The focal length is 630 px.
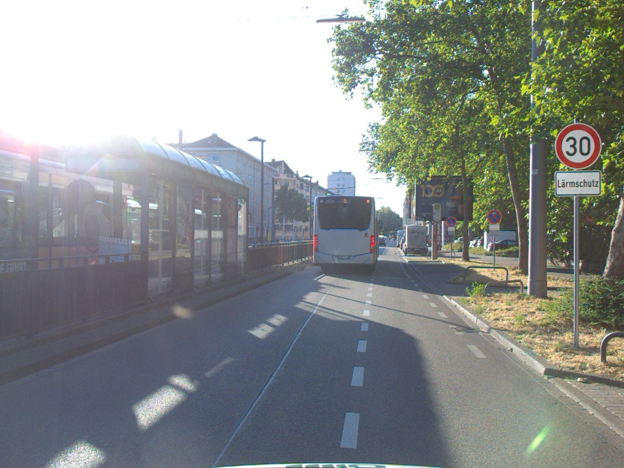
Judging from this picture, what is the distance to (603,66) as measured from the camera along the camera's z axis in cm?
1027

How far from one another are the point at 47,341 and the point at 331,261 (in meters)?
18.0

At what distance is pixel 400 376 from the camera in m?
7.09

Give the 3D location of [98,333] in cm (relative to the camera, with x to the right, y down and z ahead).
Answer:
(-290, 128, 850)

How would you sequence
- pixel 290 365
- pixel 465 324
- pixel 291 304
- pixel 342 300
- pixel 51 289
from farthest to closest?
pixel 342 300 > pixel 291 304 > pixel 465 324 > pixel 51 289 > pixel 290 365

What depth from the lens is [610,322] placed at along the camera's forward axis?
10031mm

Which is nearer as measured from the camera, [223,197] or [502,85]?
[223,197]

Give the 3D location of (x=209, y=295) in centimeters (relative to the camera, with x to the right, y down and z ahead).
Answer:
(-231, 131, 1414)

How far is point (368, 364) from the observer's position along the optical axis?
7.63 meters

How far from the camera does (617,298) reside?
34.4ft

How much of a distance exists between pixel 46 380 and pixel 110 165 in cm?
581

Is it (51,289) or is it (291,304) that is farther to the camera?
(291,304)

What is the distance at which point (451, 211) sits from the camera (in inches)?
1640

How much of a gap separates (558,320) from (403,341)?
2.93 m

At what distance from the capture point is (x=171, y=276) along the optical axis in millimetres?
12544

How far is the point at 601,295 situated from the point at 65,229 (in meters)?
10.6

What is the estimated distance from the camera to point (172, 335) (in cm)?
932

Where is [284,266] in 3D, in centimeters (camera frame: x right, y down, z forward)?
(-110, 125, 2576)

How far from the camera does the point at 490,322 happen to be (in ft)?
36.2

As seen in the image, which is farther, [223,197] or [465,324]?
[223,197]

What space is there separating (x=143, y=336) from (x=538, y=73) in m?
7.58

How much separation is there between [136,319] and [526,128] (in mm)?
7301

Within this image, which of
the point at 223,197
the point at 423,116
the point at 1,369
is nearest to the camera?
the point at 1,369
